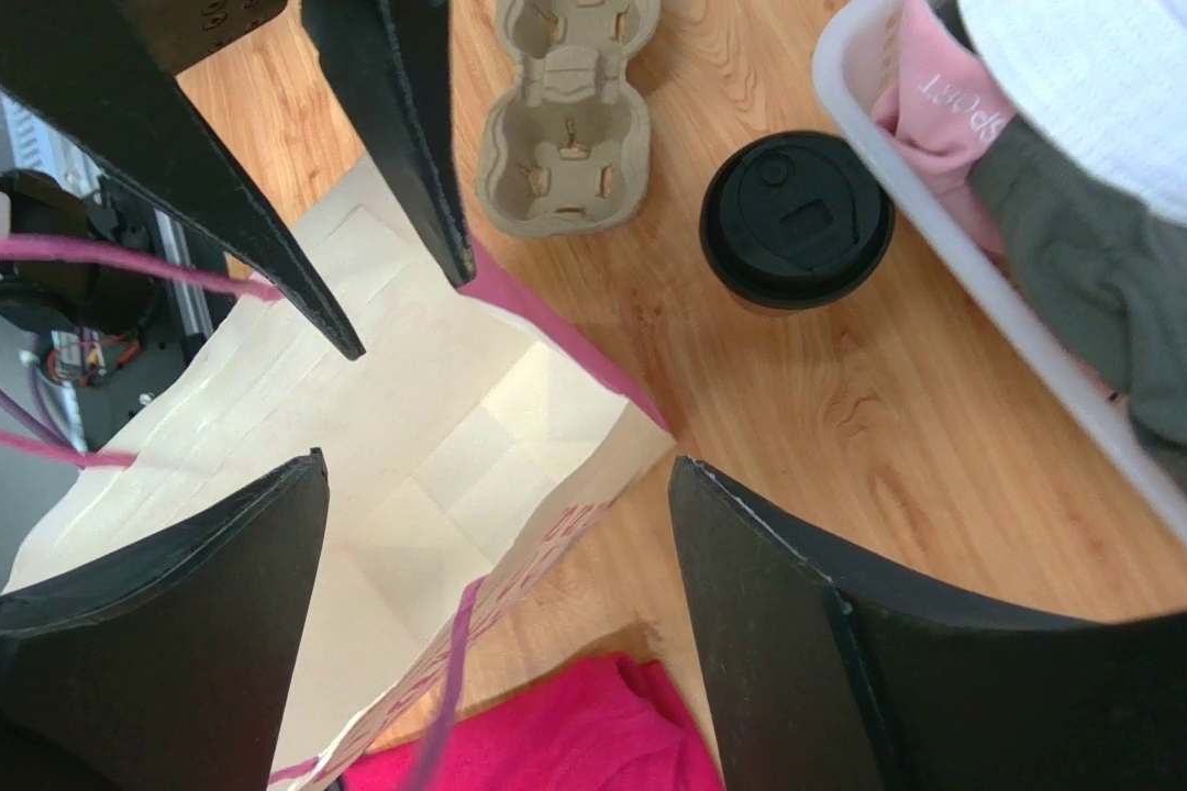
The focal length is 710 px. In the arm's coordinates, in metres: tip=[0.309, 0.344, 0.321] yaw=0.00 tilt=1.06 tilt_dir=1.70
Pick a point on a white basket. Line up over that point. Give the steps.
White basket: at (855, 53)
Where the gripper would land: (608, 498)
Offset right in the picture ≈ 0.134 m
Offset up in the picture ≈ 0.210 m
Picture right, in the arm's axes = (cos(yaw), sin(yaw)) = (cos(0.00), sin(0.00)) = (1.000, 0.000)
Picture up, in the arm's axes = (-sin(yaw), cos(yaw)) = (0.000, 1.000)
Move = offset right * picture right + offset up * picture up = 0.134 * (1.000, 0.000) + 0.210 * (0.000, 1.000) = (0.134, 0.210) m
New position = tip + move = (0.309, 0.344) + (0.134, 0.210) = (0.443, 0.554) m
Length of the move = sqrt(0.134^2 + 0.210^2) = 0.249 m
Already lined up (within 0.02 m)? 0.249 >= 0.02, so no
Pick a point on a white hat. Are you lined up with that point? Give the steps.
White hat: at (1095, 62)
Where the gripper would land: (608, 498)
Offset right in the picture ≈ 0.206 m
Offset up in the picture ≈ 0.165 m
Picture right, in the arm's axes = (cos(yaw), sin(yaw)) = (cos(0.00), sin(0.00)) = (1.000, 0.000)
Picture up, in the arm's axes = (-sin(yaw), cos(yaw)) = (0.000, 1.000)
Move = offset right * picture right + offset up * picture up = 0.206 * (1.000, 0.000) + 0.165 * (0.000, 1.000) = (0.206, 0.165) m
New position = tip + move = (0.309, 0.344) + (0.206, 0.165) = (0.515, 0.509) m
Length of the move = sqrt(0.206^2 + 0.165^2) = 0.264 m
Lined up (within 0.02 m)? 0.264 >= 0.02, so no
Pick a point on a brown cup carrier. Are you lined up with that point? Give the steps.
Brown cup carrier: at (563, 168)
Where the gripper would land: (608, 498)
Offset right in the picture ≈ -0.023 m
Offset up in the picture ≈ 0.220 m
Picture right, in the arm's axes = (cos(yaw), sin(yaw)) = (cos(0.00), sin(0.00)) = (1.000, 0.000)
Picture up, in the arm's axes = (-sin(yaw), cos(yaw)) = (0.000, 1.000)
Move = offset right * picture right + offset up * picture up = -0.023 * (1.000, 0.000) + 0.220 * (0.000, 1.000) = (-0.023, 0.220) m
New position = tip + move = (0.309, 0.344) + (-0.023, 0.220) = (0.286, 0.564) m
Length of the move = sqrt((-0.023)^2 + 0.220^2) = 0.221 m
Lined up (within 0.02 m)? 0.221 >= 0.02, so no
